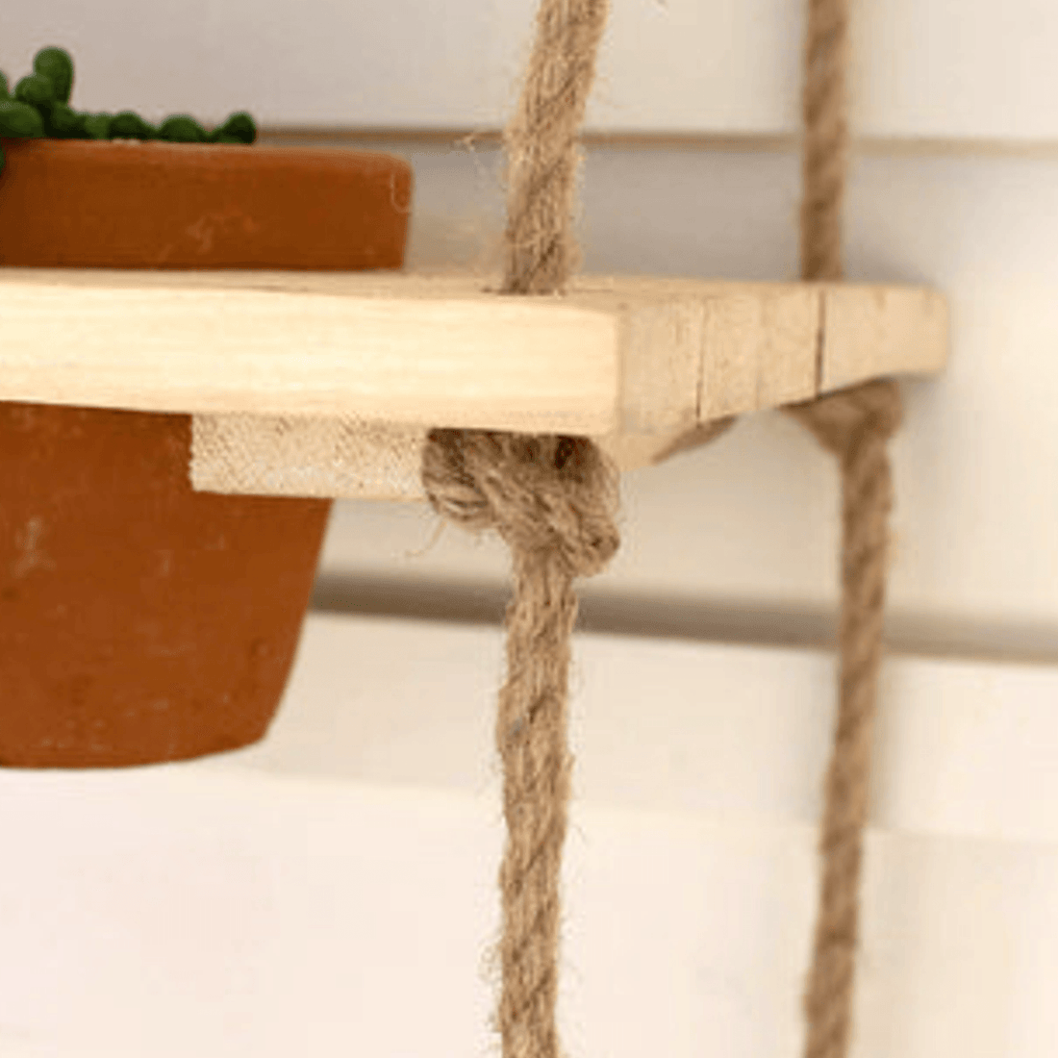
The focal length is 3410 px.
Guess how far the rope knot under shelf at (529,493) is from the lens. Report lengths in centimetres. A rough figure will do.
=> approximately 44cm
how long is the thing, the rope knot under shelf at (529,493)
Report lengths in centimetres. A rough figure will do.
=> approximately 3cm
